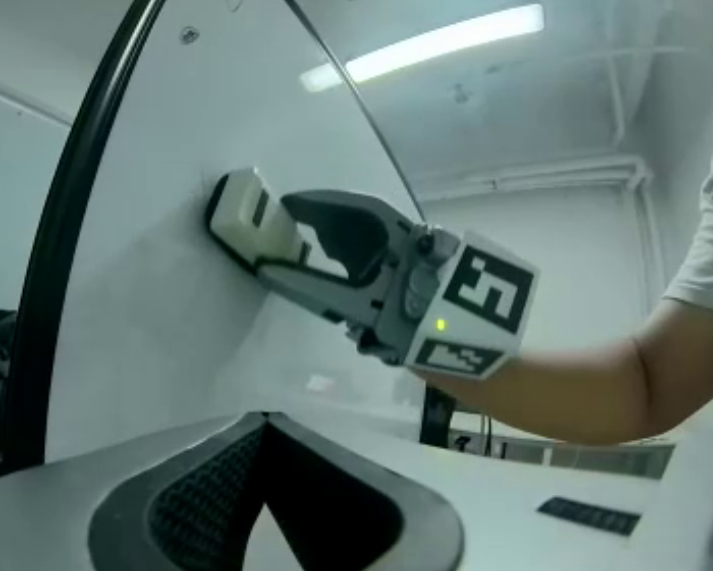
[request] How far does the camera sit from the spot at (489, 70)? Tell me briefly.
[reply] Somewhere near 1.81 m.
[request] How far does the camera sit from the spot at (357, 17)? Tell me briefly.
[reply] Somewhere near 1.96 m.
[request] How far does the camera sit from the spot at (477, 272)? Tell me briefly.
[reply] Somewhere near 0.21 m.
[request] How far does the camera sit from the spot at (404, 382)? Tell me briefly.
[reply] Somewhere near 0.83 m.
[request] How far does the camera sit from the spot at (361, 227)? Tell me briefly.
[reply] Somewhere near 0.27 m.
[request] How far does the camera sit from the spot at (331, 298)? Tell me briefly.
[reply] Somewhere near 0.22 m.
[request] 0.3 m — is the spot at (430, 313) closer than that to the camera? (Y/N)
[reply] Y
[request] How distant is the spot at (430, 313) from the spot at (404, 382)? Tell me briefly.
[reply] ~0.68 m
